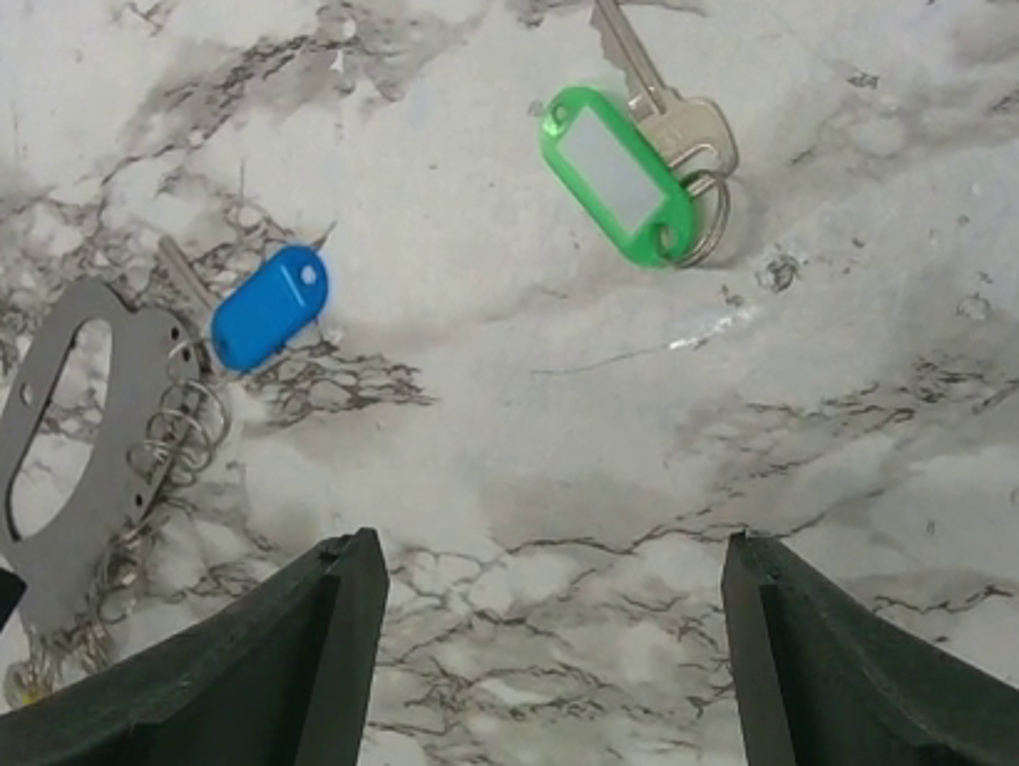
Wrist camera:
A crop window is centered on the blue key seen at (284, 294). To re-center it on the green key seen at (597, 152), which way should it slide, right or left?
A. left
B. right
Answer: B.
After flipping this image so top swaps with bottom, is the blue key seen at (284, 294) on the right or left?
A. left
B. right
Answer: A.
